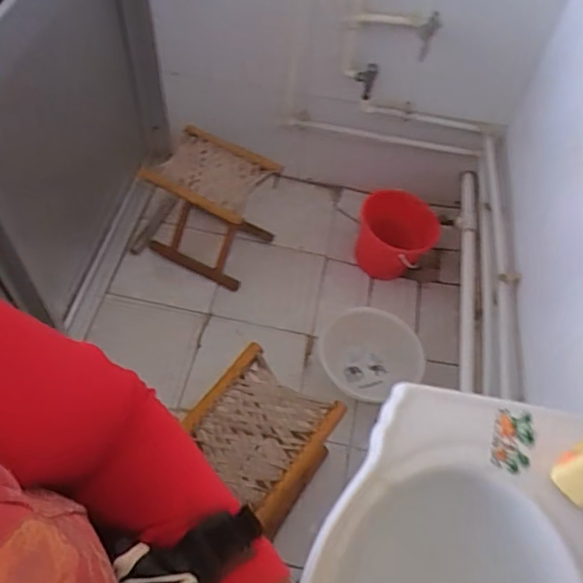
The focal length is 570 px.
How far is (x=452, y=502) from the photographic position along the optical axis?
2.204 ft

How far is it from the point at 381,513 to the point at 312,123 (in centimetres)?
142.1

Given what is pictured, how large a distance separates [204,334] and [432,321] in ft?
2.303

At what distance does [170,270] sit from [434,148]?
0.945 m

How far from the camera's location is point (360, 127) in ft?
6.031

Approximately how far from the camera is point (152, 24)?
170.8cm

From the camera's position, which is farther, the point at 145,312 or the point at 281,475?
the point at 145,312

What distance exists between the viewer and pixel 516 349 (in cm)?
158.6

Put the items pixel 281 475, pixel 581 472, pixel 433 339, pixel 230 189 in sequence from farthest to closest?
pixel 433 339 → pixel 230 189 → pixel 281 475 → pixel 581 472

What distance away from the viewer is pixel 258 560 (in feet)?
1.156

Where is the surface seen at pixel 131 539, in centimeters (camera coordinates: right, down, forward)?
(-9.8, 15.1, 34.5)

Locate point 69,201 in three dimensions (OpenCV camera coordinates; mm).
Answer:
(-672, -272, 1708)

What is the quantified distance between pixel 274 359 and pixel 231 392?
1.510 feet

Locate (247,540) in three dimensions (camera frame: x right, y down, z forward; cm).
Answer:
(-2.7, 15.6, 35.3)

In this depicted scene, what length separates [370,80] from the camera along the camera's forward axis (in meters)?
1.680

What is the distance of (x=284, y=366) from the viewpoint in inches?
63.82

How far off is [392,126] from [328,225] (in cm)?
37.9

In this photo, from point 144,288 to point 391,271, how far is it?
76.8 cm

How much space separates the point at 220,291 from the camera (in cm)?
174.9

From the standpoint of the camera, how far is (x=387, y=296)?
1.832m

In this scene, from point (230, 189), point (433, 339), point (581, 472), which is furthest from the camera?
point (433, 339)

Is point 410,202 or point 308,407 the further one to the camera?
point 410,202

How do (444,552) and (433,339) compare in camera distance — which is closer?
(444,552)
